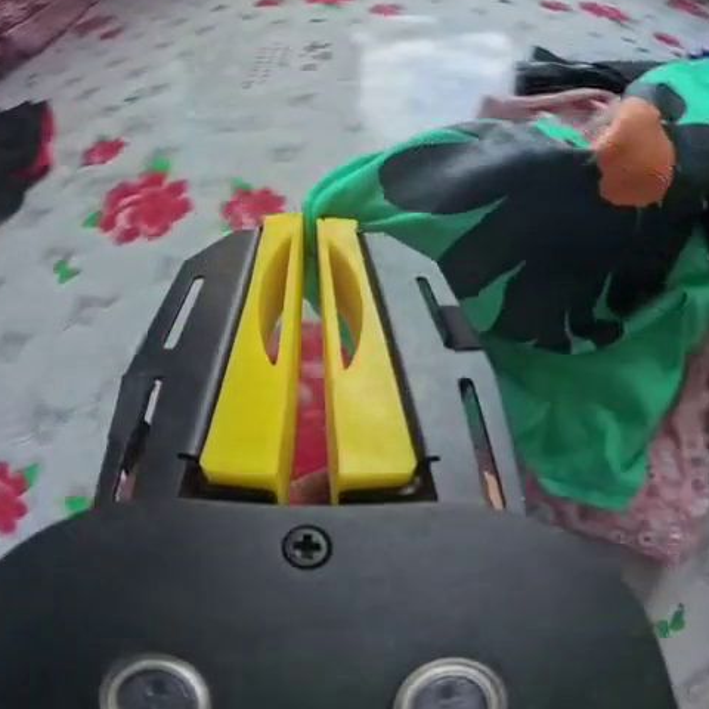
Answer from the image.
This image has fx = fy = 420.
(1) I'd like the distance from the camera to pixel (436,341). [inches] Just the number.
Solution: 3.3
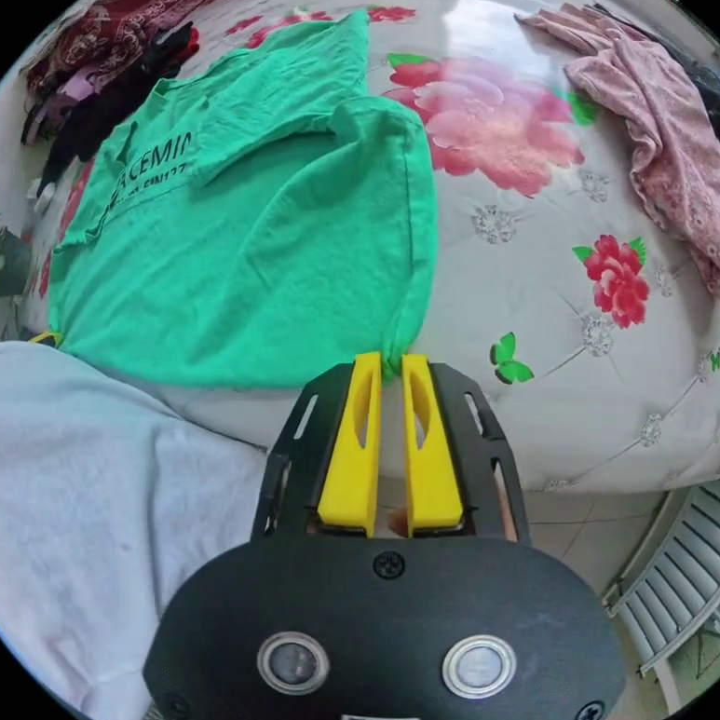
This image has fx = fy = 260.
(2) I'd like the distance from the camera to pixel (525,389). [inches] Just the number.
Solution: 6.3
